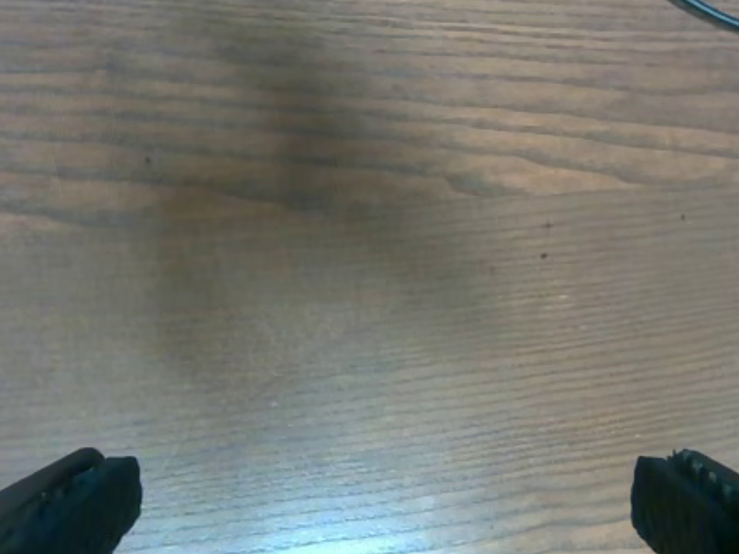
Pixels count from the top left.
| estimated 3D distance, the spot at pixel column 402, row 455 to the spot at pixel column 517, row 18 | 9.0 inches |
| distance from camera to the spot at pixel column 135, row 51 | 10.0 inches |
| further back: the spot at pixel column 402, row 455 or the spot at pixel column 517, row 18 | The spot at pixel column 517, row 18 |
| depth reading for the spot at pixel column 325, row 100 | 10.5 inches |
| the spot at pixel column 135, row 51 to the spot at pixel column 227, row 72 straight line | 1.6 inches |
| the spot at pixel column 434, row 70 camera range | 11.1 inches |
